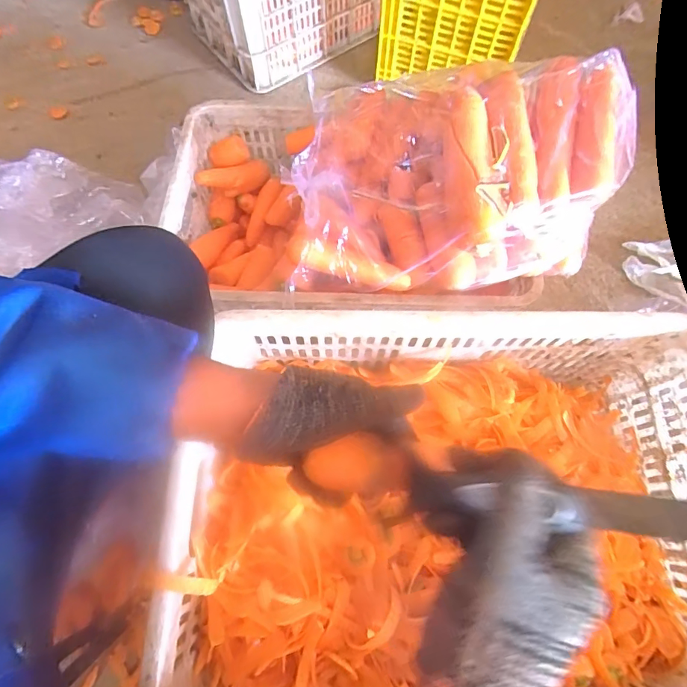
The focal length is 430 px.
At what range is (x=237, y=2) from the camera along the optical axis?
0.91 m

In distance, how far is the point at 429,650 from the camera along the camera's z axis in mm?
214

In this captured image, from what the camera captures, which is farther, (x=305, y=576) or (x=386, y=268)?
(x=386, y=268)

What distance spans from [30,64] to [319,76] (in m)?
0.76

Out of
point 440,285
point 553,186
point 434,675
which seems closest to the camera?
point 434,675

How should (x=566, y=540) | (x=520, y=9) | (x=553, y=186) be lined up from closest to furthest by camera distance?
(x=566, y=540), (x=553, y=186), (x=520, y=9)

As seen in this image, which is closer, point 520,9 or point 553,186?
point 553,186

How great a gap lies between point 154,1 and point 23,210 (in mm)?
823

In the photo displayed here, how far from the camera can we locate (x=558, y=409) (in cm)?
58.2

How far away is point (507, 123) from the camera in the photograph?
18.84 inches

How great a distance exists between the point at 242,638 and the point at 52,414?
339mm

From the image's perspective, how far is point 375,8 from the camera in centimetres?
110.5

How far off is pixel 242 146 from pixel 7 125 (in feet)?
2.49

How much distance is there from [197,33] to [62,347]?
120.1cm

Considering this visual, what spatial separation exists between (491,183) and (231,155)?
19.02 inches

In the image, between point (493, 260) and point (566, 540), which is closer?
point (566, 540)

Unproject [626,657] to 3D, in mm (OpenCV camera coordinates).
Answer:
(311, 345, 477)

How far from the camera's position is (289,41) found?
1037mm

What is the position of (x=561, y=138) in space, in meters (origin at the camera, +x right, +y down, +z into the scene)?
(0.231, -0.217, 0.459)

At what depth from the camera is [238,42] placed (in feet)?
3.28

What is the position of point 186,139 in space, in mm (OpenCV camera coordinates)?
(-239, -311, 661)

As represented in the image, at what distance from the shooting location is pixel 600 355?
0.60 metres

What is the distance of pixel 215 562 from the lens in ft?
1.53
